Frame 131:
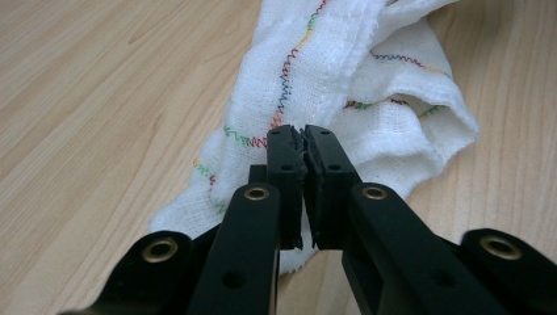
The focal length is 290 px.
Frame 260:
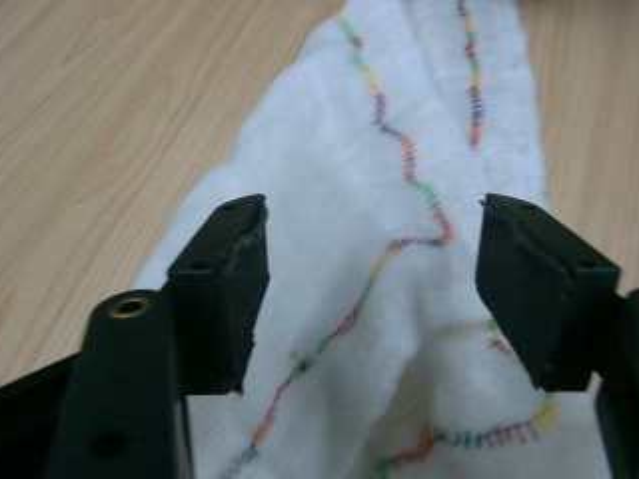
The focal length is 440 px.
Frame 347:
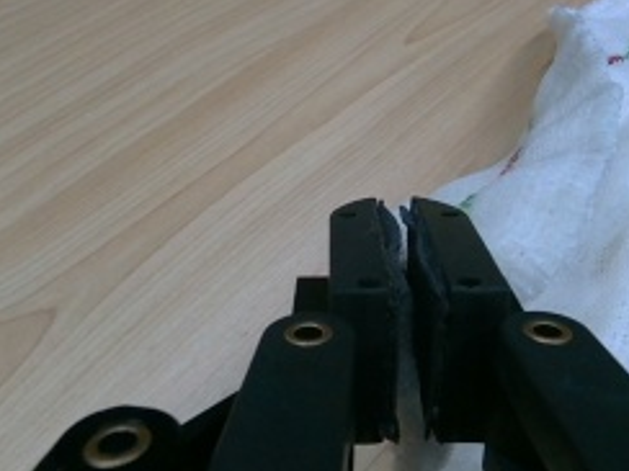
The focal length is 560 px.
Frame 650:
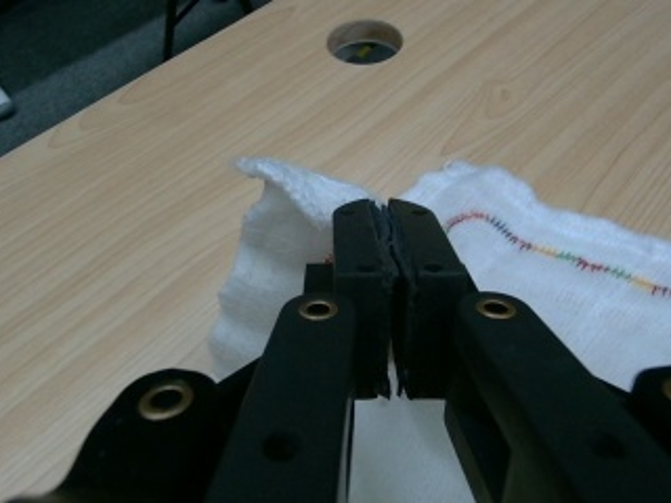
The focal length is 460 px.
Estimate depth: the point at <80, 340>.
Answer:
about 19.7 centimetres
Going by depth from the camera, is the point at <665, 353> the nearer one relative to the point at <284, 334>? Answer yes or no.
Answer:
no
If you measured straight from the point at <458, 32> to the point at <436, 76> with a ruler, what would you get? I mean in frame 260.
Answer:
about 3.5 centimetres
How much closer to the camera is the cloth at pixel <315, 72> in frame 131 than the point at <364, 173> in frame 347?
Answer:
8.5 centimetres
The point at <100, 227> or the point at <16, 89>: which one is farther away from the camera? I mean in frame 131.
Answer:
the point at <16, 89>
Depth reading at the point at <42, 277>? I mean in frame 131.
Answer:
about 12.6 centimetres
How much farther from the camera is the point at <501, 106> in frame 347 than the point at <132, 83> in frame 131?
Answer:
3.7 centimetres
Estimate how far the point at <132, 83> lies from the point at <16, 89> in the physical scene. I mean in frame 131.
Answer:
about 8.1 centimetres
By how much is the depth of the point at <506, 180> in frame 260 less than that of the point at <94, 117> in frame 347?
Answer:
6.3 centimetres
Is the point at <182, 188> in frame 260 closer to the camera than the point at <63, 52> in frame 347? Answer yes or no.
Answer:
yes
